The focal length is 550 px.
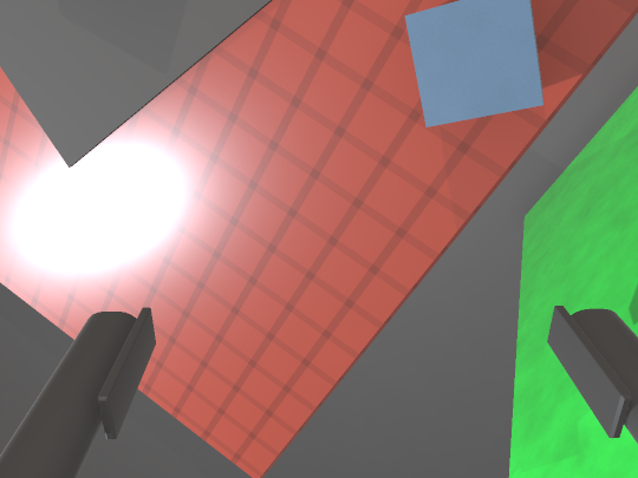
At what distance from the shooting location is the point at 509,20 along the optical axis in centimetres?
18.9

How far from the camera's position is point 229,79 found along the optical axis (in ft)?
0.920

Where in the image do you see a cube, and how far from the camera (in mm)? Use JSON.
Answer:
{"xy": [476, 56], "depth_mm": 197}

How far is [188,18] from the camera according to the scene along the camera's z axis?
0.273 m

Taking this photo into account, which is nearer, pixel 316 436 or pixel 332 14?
pixel 332 14

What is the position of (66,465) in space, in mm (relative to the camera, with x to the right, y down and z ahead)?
(-39, 35, 84)

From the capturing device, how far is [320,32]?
0.255 meters

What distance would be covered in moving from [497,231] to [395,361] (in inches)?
17.51

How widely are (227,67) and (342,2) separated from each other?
69 millimetres

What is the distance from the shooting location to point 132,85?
30.0 cm

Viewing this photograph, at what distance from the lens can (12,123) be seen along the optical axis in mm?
345

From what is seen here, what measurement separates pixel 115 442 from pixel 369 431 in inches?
39.40

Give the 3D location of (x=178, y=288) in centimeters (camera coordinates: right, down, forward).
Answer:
(-9.0, 3.2, 34.8)

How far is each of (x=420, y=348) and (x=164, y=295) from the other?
1.113 metres

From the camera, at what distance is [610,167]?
857 millimetres

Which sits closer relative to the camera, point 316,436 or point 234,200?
point 234,200

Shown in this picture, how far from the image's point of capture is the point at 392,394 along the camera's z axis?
1.468 metres
